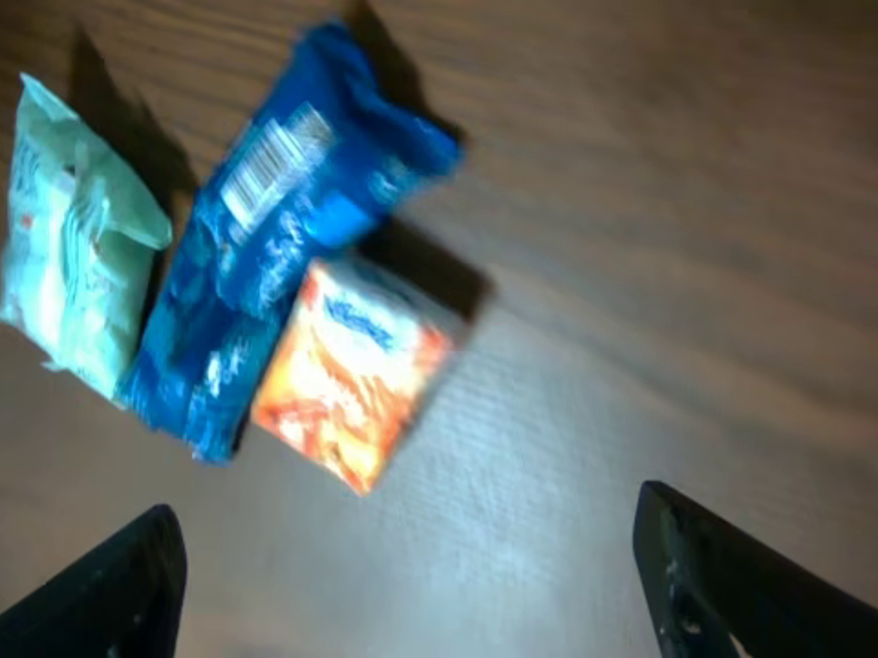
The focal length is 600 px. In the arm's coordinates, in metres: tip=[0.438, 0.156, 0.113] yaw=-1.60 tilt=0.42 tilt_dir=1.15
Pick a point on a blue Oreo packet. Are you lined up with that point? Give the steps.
Blue Oreo packet: at (333, 156)
Spot straight below the gripper: (530, 341)
Error right in the picture ≈ -0.058 m
Error up in the picture ≈ 0.060 m
Picture right, in the arm's axes = (cos(yaw), sin(yaw)) = (cos(-1.60), sin(-1.60)) = (-0.029, -1.000)
Picture up, in the arm's axes = (-sin(yaw), cos(yaw)) = (1.000, -0.029)
Move = error right * picture right + error up * picture up = -0.058 * (-0.029, -1.000) + 0.060 * (1.000, -0.029) = (0.062, 0.056) m
Goal = tip + move = (0.438, 0.156) + (0.062, 0.056) = (0.500, 0.212) m
Distance to move = sqrt(0.062^2 + 0.056^2) = 0.084 m
Lined up (within 0.02 m)? 0.084 >= 0.02, so no
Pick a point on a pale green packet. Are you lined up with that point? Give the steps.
Pale green packet: at (90, 227)
Spot straight below the gripper: (530, 341)
Error right in the picture ≈ -0.156 m
Error up in the picture ≈ 0.035 m
Picture right, in the arm's axes = (cos(yaw), sin(yaw)) = (cos(-1.60), sin(-1.60)) = (-0.029, -1.000)
Picture up, in the arm's axes = (-sin(yaw), cos(yaw)) = (1.000, -0.029)
Move = error right * picture right + error up * picture up = -0.156 * (-0.029, -1.000) + 0.035 * (1.000, -0.029) = (0.040, 0.155) m
Goal = tip + move = (0.438, 0.156) + (0.040, 0.155) = (0.478, 0.311) m
Distance to move = sqrt(0.040^2 + 0.155^2) = 0.160 m
Lined up (within 0.02 m)? 0.160 >= 0.02, so no
